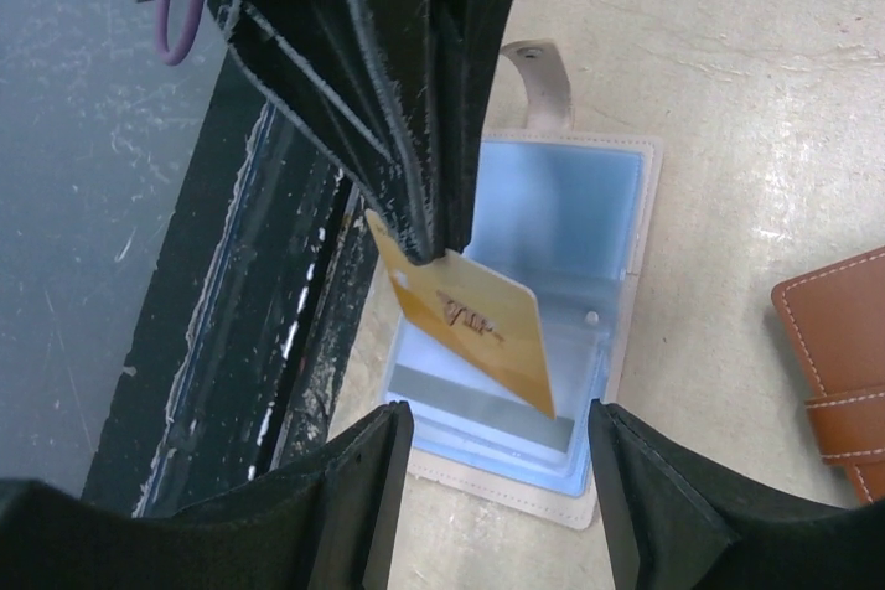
**how far do I still have to push forward to be even with the gold credit card near x=480, y=324**
27 millimeters.

**What's the range from the camera to the grey strip near x=486, y=410?**
223 millimeters.

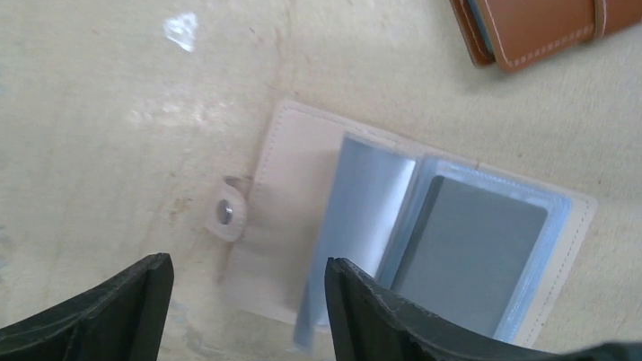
**how far do I still have to push forward to be even with the grey credit card near x=470, y=252**
23 millimeters.

